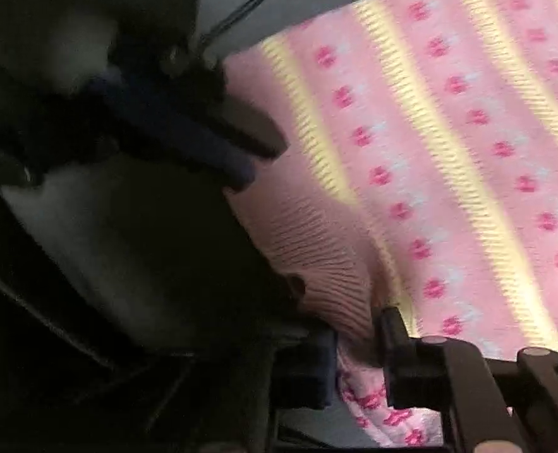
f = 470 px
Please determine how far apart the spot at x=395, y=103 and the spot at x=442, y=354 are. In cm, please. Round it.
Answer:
9 centimeters
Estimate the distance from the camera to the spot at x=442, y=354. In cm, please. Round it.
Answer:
9 centimeters
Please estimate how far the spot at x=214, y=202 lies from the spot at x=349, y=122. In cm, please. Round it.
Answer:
6 centimeters
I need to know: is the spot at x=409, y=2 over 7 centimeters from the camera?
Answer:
yep
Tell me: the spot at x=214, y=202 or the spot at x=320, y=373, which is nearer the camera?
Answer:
the spot at x=320, y=373
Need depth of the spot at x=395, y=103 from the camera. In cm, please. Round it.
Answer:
15 centimeters
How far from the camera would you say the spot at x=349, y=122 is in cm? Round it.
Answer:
16 centimeters
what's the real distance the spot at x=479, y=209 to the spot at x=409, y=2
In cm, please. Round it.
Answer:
8 centimeters
